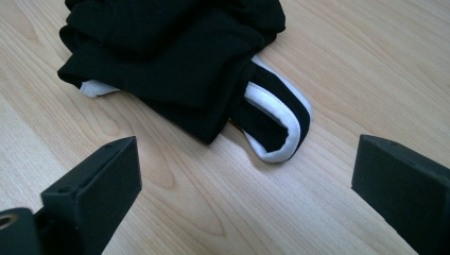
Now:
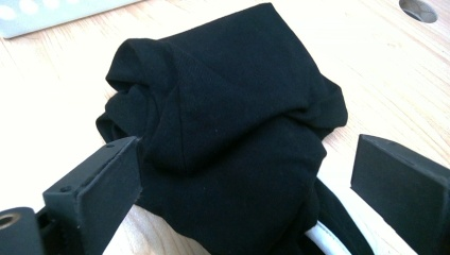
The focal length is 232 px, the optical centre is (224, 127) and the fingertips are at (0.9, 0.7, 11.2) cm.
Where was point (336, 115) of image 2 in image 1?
[275, 17]
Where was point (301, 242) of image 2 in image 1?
[246, 106]
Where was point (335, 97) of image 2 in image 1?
[274, 3]
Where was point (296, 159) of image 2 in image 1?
[229, 31]
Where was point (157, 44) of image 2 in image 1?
out of view
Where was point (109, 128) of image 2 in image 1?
[73, 37]
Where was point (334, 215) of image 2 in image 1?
[271, 80]
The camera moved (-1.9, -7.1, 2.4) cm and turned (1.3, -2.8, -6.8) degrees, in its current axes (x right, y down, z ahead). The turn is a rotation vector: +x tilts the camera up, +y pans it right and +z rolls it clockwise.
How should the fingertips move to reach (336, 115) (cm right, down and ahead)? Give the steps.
Same point in image 1: (275, 17)
Lens distortion: small
Corrected for the turn = (275, 17) rotated by (-1.3, 2.8, 6.8) degrees = (299, 29)
Disparity in y = 29 - 115 = -86 px
Pixels from centre = 29 - 127 = -98 px
Depth = (focal length * move down - pixels from centre * move ahead) / disparity = (232 * (-7.1) - (-98) * 2.4) / (-86) = (-1647.2 - (-235.2)) / (-86) = -1412 / (-86) = 16.4 cm
Right of the camera = (x - centre x) * depth / focal length = (336 - 224) * 16.4 / 232 = 7.9 cm
Down from the camera = (y - centre y) * depth / focal length = (115 - 127) * 16.4 / 232 = -0.8 cm
From the fingertips = (right, down, depth) - fingertips = (7.9, -0.8, 16.4) - (0.9, 0.7, 11.2) = (7.0, -1.5, 5.2) cm
Between the fingers? no
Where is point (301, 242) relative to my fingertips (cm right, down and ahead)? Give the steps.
Same point in image 1: (246, 106)
Lens distortion: small
Corrected for the turn = (246, 106) rotated by (-1.3, 2.8, 6.8) degrees = (259, 115)
Disparity in y = 115 - 242 = -127 px
Pixels from centre = 115 - 127 = -12 px
Depth = (focal length * move down - pixels from centre * move ahead) / disparity = (232 * (-7.1) - (-12) * 2.4) / (-127) = (-1647.2 - (-28.8)) / (-127) = -1618.4 / (-127) = 12.7 cm
Right of the camera = (x - centre x) * depth / focal length = (301 - 224) * 12.7 / 232 = 4.2 cm
Down from the camera = (y - centre y) * depth / focal length = (242 - 127) * 12.7 / 232 = 6.3 cm
From the fingertips = (right, down, depth) - fingertips = (4.2, 6.3, 12.7) - (0.9, 0.7, 11.2) = (3.3, 5.6, 1.5) cm
Between the fingers? no
